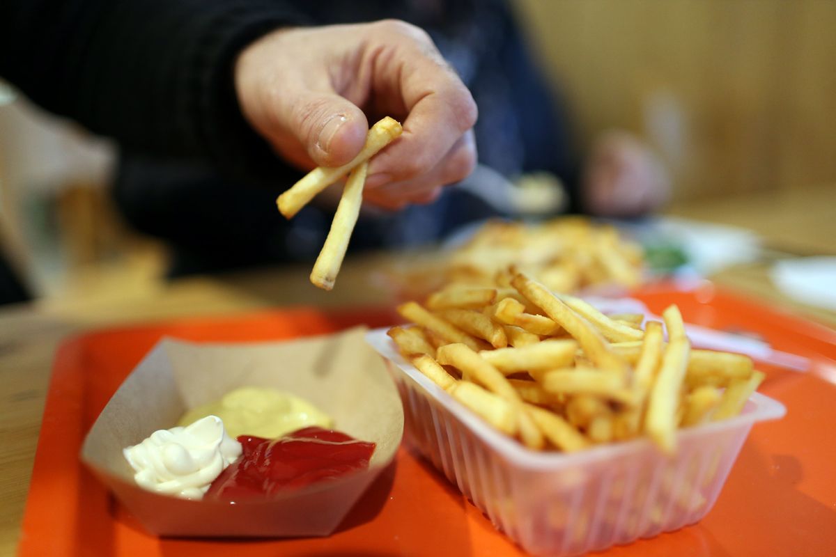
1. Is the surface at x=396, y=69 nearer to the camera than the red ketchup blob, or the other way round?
the red ketchup blob
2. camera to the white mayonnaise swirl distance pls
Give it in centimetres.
approx. 35.2 centimetres
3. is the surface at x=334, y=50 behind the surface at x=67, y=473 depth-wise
yes
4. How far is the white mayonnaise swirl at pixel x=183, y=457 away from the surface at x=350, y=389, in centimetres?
approx. 11.2 centimetres
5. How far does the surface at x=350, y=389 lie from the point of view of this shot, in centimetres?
approx. 44.5 centimetres
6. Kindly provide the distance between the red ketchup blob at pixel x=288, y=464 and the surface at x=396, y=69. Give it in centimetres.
approx. 19.1 centimetres
